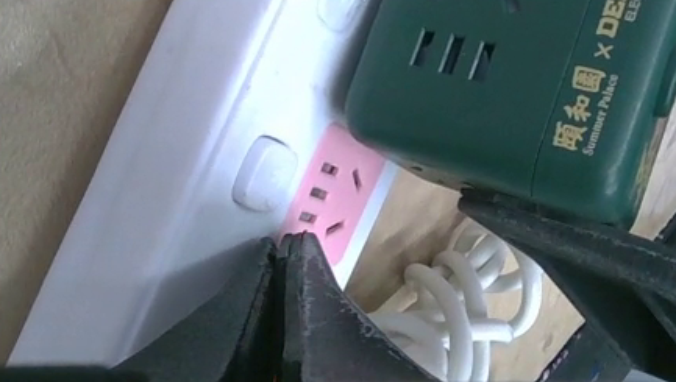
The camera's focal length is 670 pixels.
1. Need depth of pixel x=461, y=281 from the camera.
260 mm.
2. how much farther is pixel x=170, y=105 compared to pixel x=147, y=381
55 mm.
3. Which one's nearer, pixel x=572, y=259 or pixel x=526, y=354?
Pixel x=572, y=259.
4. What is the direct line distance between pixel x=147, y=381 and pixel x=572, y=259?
91 mm.
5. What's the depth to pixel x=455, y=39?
131 mm.
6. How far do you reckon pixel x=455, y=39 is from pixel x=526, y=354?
320 mm.
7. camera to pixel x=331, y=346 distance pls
90 mm.
